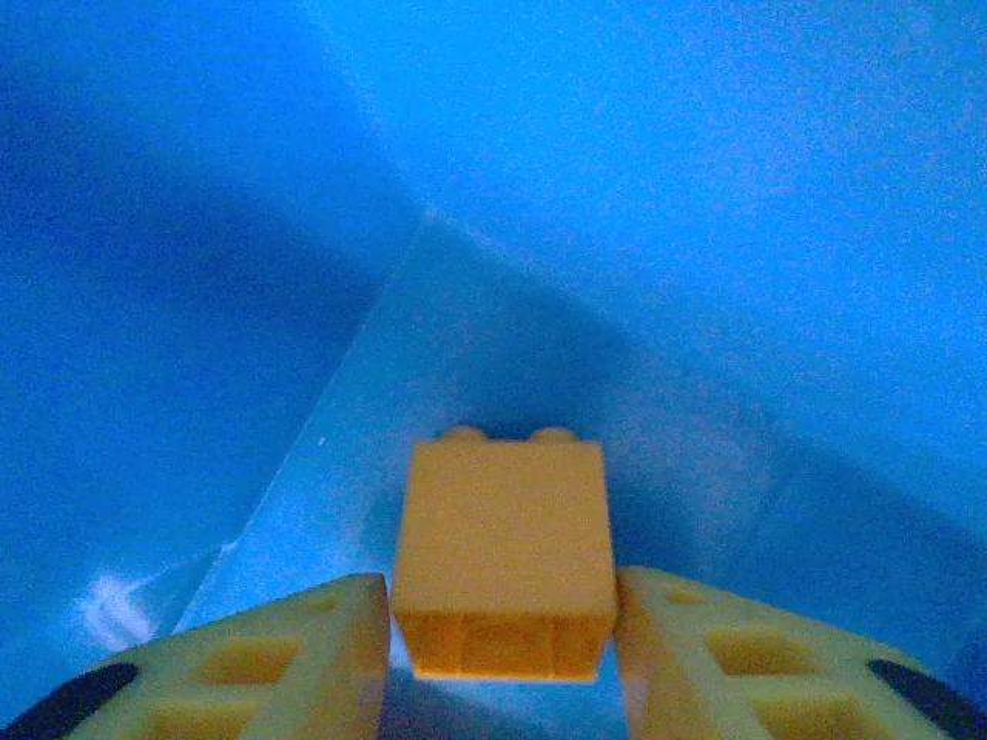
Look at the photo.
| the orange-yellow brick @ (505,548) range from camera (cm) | 8.8 |
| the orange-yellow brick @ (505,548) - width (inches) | 1.2 |
